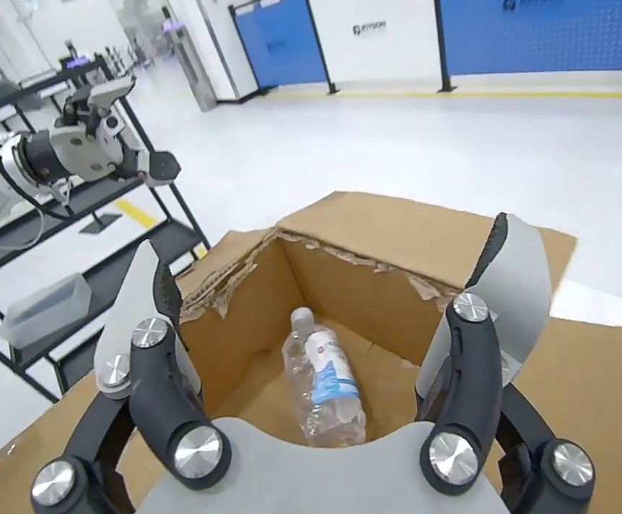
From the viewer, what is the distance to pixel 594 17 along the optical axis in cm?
183.7

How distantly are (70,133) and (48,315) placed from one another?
1104 millimetres

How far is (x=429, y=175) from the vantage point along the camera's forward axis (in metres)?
1.978

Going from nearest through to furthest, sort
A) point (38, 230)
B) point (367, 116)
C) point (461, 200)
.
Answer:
point (38, 230) → point (461, 200) → point (367, 116)

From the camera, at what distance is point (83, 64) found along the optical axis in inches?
41.27

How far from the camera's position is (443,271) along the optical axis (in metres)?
0.296

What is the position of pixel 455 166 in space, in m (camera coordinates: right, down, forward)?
(0.829, -0.530, 1.977)

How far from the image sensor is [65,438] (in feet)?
0.948

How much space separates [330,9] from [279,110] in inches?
46.09

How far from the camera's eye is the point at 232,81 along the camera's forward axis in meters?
4.396

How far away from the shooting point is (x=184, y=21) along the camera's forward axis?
4.082 m

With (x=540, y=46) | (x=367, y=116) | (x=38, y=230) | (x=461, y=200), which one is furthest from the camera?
(x=367, y=116)

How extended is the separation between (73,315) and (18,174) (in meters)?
1.078

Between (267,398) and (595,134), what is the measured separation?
227.3cm

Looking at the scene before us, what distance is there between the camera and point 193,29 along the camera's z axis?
4108 mm

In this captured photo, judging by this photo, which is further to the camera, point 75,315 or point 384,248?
point 75,315

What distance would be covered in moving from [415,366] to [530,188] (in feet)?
5.238

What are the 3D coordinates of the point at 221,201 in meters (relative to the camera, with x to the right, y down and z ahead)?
(-0.650, -0.382, 2.457)

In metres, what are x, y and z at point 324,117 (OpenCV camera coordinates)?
(0.077, -1.329, 3.256)

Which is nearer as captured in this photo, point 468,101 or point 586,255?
point 586,255

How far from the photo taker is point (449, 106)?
2642 mm

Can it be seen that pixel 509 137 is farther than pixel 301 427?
Yes

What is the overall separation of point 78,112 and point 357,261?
0.334 meters
